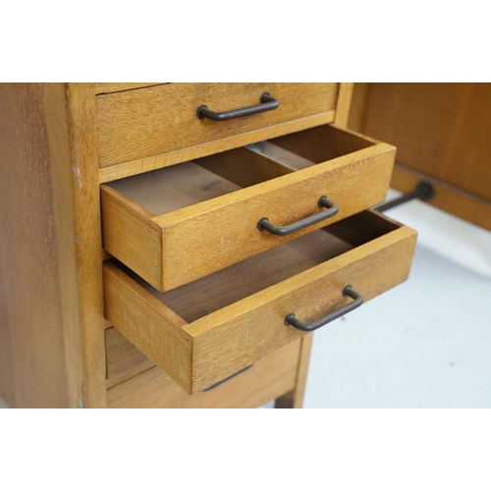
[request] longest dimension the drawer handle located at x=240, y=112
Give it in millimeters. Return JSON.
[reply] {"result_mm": 110}
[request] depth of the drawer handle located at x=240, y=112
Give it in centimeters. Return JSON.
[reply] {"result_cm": 143.5}
